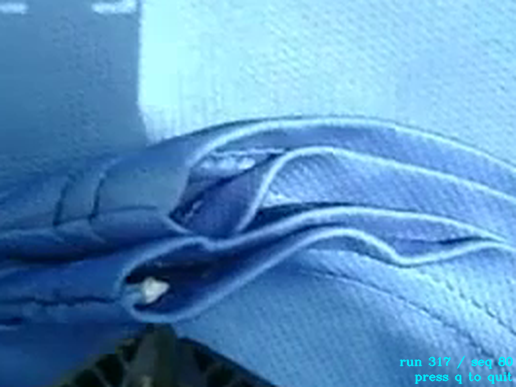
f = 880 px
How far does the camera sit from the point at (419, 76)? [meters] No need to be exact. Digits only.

0.14

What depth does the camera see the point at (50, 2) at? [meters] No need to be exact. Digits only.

0.14

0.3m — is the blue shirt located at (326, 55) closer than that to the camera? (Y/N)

Y

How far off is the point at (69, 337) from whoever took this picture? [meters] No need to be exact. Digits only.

0.15

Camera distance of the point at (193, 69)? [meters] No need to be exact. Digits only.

0.14

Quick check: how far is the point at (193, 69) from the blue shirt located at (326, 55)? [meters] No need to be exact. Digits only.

0.02

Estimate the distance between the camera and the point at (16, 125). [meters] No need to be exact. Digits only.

0.14

